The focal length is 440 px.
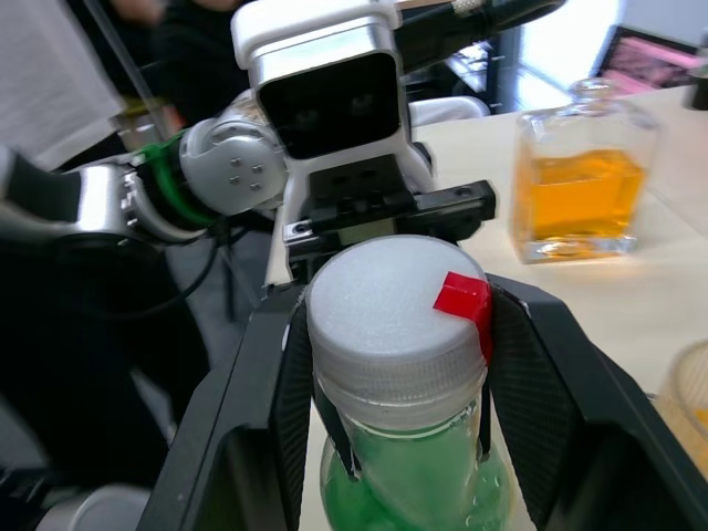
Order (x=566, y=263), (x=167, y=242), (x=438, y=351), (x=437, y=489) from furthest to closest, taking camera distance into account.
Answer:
(x=566, y=263)
(x=167, y=242)
(x=437, y=489)
(x=438, y=351)

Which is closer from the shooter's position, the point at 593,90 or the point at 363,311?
the point at 363,311

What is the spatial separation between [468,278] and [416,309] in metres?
0.012

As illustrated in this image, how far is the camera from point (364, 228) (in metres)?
0.145

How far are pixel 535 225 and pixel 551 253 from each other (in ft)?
0.112

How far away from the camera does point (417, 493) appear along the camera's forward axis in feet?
0.332

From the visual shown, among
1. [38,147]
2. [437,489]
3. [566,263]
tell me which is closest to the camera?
[437,489]

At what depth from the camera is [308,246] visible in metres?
0.144

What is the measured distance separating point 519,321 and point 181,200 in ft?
0.751

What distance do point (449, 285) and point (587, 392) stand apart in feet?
0.100

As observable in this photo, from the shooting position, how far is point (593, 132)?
0.322m

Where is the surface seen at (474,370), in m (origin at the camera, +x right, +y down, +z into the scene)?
(0.023, 0.021, 0.083)

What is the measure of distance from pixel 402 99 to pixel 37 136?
19.94 inches

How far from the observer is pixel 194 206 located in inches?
10.23

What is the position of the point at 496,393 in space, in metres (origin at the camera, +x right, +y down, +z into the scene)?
(0.029, 0.026, 0.087)

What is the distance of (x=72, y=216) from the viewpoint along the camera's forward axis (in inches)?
10.41

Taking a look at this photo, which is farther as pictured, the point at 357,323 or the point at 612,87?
the point at 612,87

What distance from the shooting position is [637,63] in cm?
92.6

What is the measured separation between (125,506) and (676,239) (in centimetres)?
50.0

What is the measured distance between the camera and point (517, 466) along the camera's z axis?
0.079 m

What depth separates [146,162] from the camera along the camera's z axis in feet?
0.825

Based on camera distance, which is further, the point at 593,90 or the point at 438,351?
the point at 593,90

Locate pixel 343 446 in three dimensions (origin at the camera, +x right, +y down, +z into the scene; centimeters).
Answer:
(-0.2, 4.3, 10.2)
